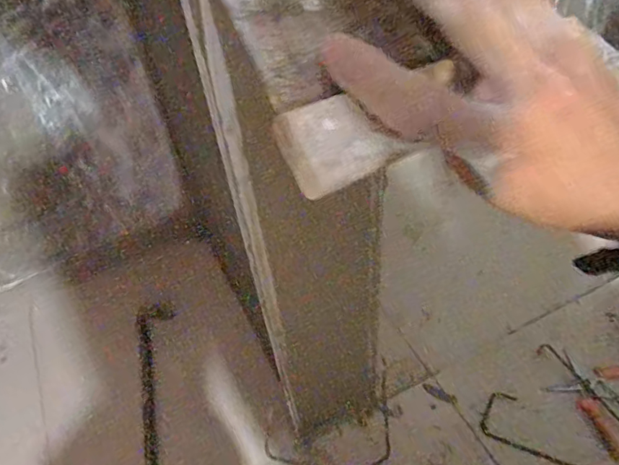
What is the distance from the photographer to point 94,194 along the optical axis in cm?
87.2

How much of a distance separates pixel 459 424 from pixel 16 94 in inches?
32.27

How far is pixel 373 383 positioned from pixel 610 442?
0.343 m

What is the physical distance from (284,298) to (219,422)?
22.1 cm

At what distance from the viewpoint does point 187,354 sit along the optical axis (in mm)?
853

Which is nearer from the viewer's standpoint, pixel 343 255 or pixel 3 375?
pixel 343 255

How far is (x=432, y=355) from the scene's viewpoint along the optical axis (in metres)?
0.834

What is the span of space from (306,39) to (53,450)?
31.82 inches

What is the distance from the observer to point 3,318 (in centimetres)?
94.9

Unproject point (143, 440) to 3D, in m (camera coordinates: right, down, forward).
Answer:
(-0.258, 0.324, 0.767)

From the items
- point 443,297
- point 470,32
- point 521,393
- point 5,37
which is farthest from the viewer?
point 443,297

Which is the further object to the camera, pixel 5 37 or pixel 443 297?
pixel 443 297

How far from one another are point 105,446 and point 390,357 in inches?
18.52

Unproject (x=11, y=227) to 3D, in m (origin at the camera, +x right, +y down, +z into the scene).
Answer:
(-0.518, -0.009, 0.861)

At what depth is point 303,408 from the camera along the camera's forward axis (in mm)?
751

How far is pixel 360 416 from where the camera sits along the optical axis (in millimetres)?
751

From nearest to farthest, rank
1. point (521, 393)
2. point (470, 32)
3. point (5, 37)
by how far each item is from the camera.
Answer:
point (470, 32) → point (5, 37) → point (521, 393)

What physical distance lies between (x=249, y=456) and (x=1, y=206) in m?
0.582

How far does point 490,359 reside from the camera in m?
0.823

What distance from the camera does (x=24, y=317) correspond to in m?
0.952

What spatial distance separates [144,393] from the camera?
820 millimetres

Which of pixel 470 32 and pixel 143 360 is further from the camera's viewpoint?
pixel 143 360

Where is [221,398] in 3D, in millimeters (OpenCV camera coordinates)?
(-143, 271, 807)
